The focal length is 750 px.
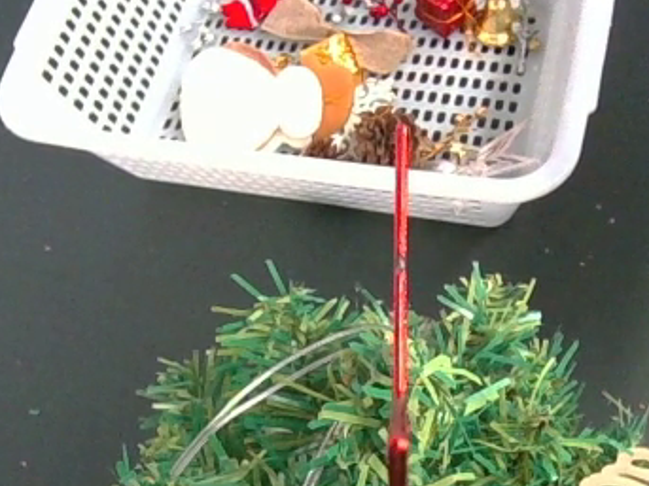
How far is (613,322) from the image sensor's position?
17.21 inches

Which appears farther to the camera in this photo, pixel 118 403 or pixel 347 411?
pixel 118 403

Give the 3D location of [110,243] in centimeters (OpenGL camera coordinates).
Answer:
(-14.9, -0.1, -54.3)

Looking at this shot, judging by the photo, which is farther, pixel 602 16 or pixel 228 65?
pixel 228 65

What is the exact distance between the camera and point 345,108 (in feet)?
1.661

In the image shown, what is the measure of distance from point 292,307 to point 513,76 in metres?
0.358

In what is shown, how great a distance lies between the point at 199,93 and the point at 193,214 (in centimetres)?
8.2

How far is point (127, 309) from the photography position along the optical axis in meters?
0.515

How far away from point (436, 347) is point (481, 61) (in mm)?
367

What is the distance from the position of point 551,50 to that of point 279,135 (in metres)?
0.192

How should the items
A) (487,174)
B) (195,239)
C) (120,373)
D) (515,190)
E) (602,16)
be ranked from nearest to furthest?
(515,190) < (602,16) < (487,174) < (120,373) < (195,239)

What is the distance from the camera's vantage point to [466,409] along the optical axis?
0.594 ft

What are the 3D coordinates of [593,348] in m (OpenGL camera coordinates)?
(0.162, -0.063, -0.432)

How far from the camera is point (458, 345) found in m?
0.217

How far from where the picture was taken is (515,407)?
191mm

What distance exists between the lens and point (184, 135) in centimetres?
54.2

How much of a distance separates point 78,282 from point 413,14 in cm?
31.0

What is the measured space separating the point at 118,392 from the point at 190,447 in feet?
1.059

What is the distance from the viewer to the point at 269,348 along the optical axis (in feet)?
0.716

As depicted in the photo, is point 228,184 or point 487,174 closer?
point 487,174

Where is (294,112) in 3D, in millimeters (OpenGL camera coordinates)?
(-19, 86, -513)

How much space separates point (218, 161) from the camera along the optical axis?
1.391ft

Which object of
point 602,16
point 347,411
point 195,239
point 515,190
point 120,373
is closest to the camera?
point 347,411
